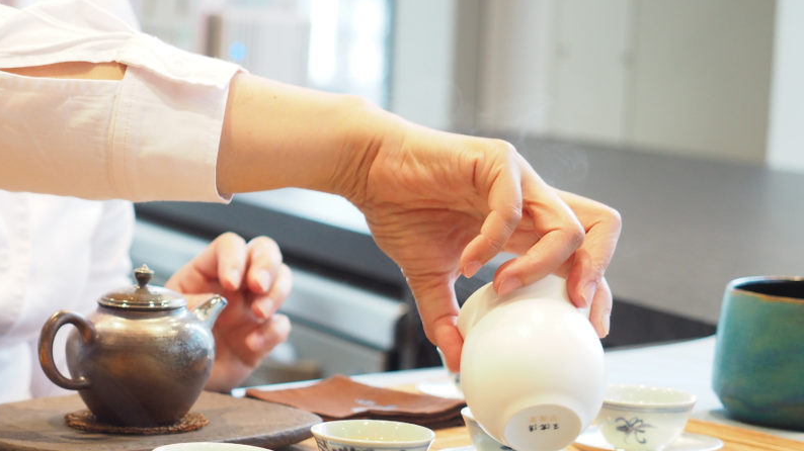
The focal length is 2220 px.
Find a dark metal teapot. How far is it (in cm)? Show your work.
Pixel: (137, 352)
Opposite edges: (43, 367), (213, 340)
Size in the image = sqrt((213 - 43)^2 + (367 - 340)^2) = 172 px
Real size ≈ 11.6 cm
Depth = focal length * real size / size in the image = 2220 * 11.6 / 172 = 149.7 cm
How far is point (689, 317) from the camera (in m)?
1.99
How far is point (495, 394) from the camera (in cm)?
129.8
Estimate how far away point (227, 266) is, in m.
1.77
